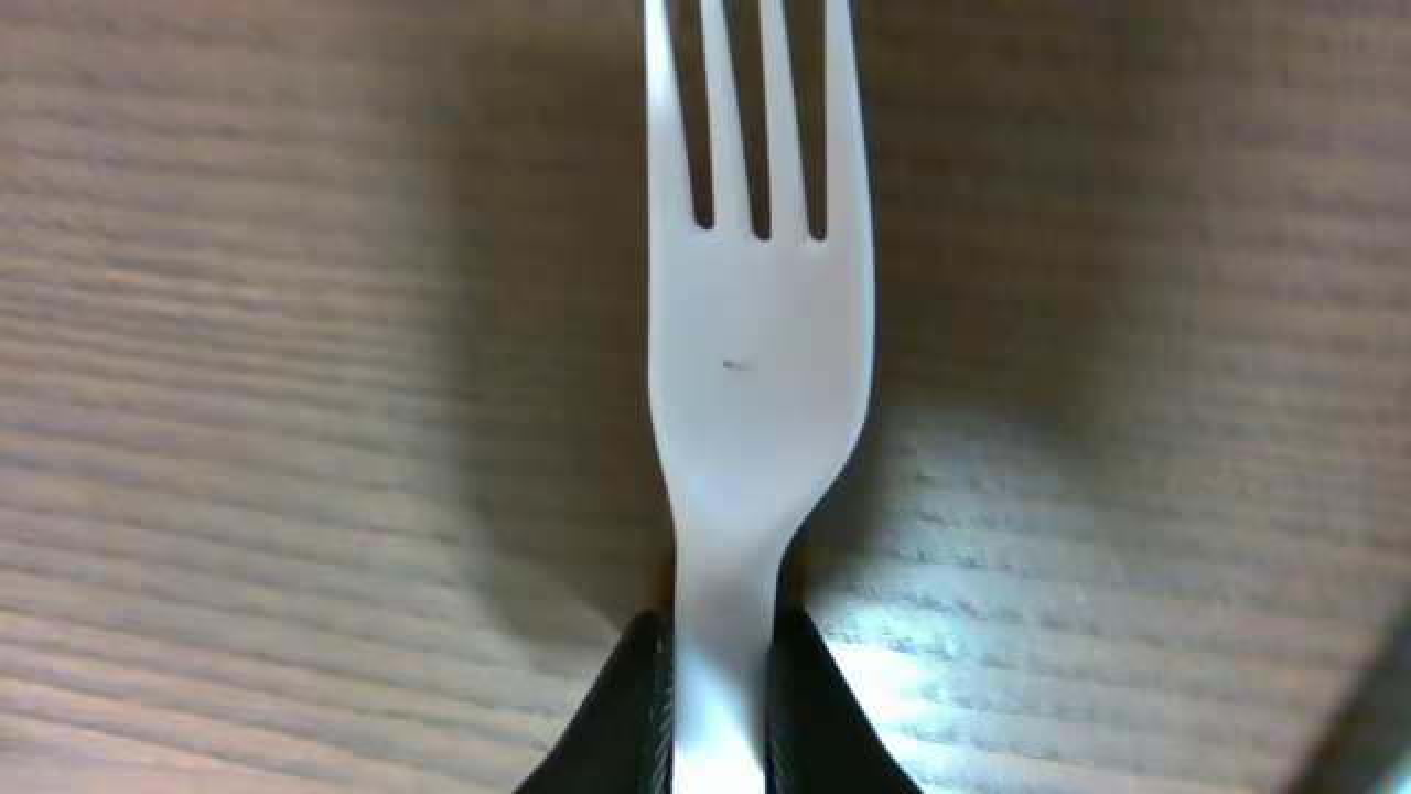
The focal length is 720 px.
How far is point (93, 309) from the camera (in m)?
0.089
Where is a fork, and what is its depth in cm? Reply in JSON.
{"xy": [761, 301], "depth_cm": 7.9}
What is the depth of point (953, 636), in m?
0.095
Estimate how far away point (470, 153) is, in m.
0.079
